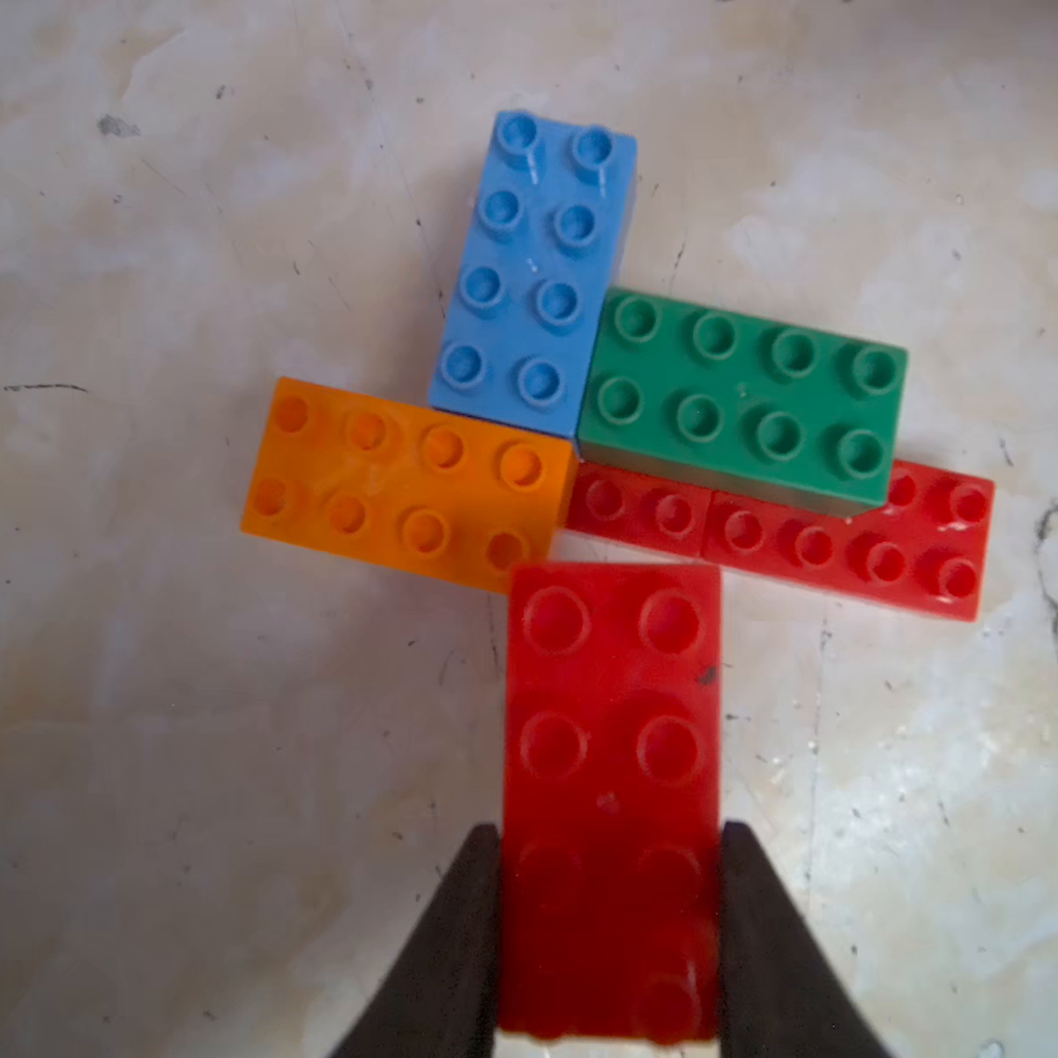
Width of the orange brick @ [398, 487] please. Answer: roughly 1.2in
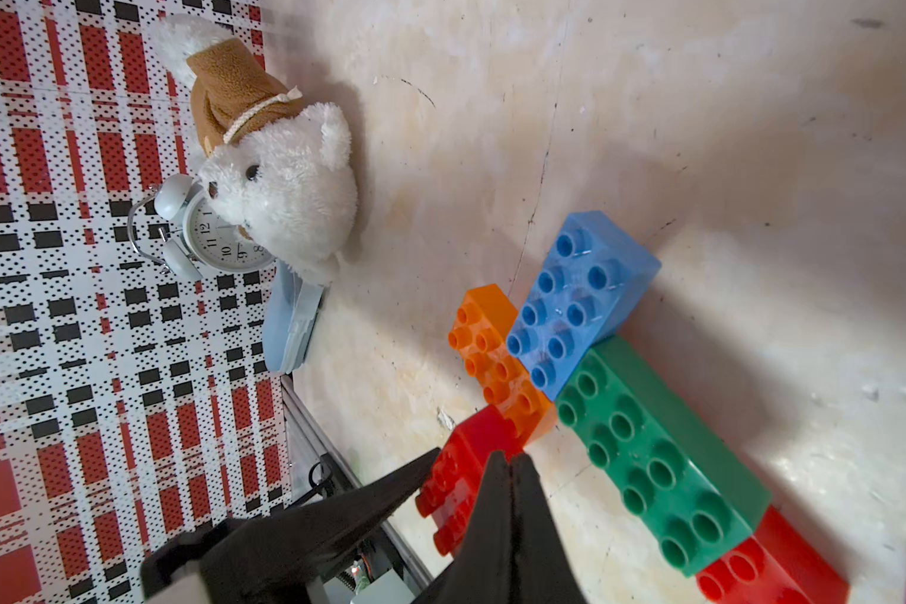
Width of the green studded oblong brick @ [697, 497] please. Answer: roughly 1.3in
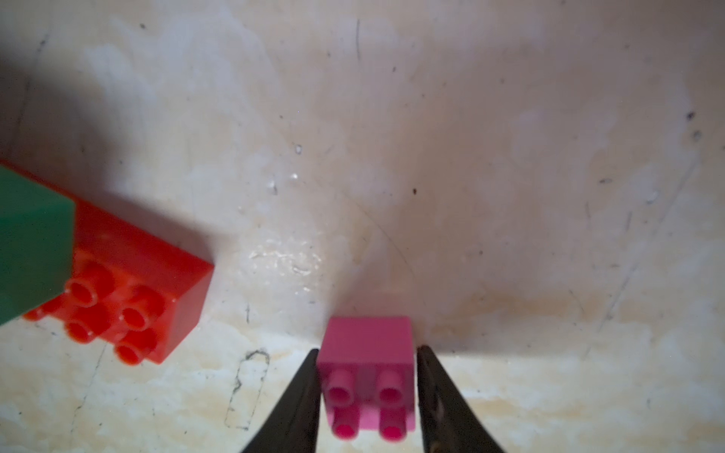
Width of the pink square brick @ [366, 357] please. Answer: roughly 1.2in
